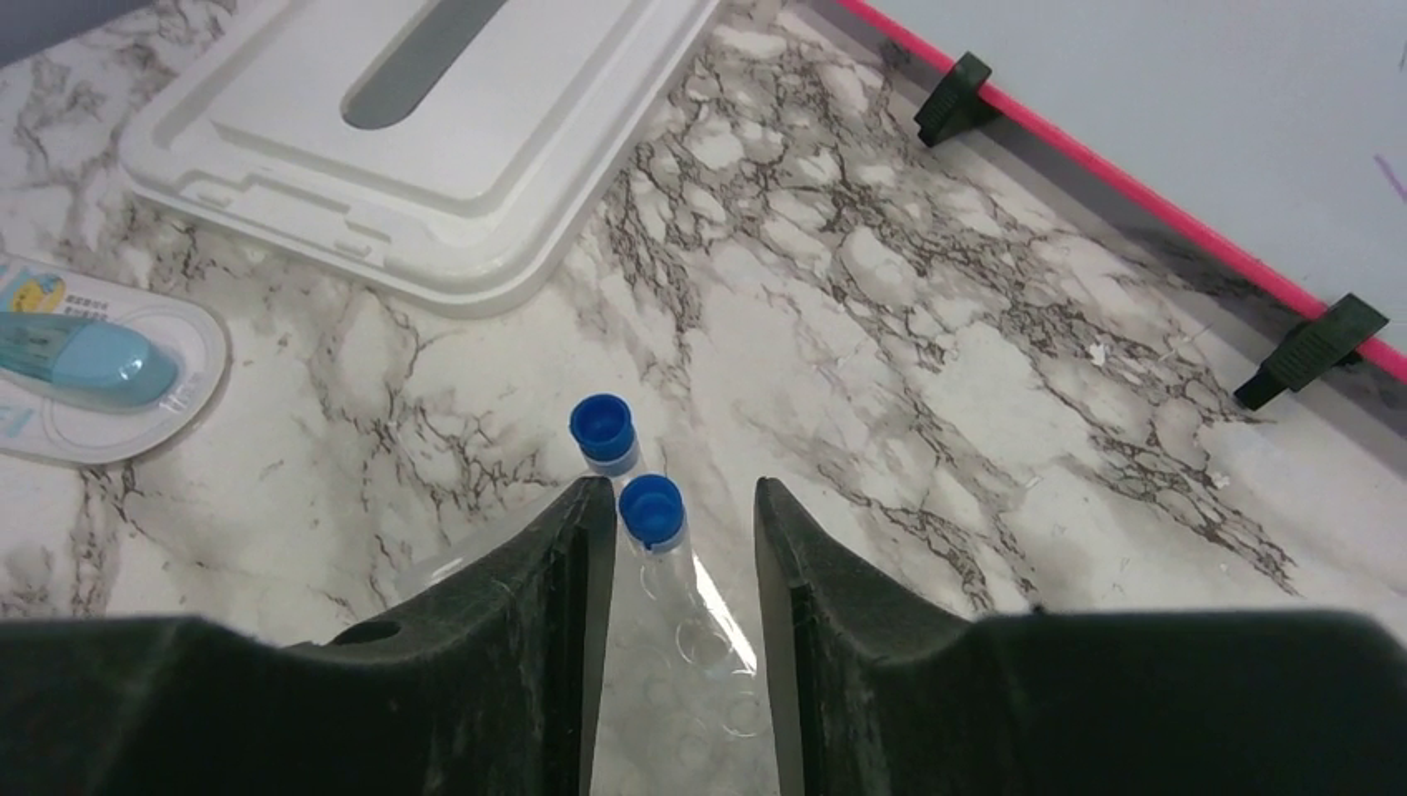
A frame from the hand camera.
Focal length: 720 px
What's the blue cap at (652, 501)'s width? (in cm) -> roughly 1.3 centimetres
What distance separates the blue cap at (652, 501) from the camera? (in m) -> roughly 0.147 metres
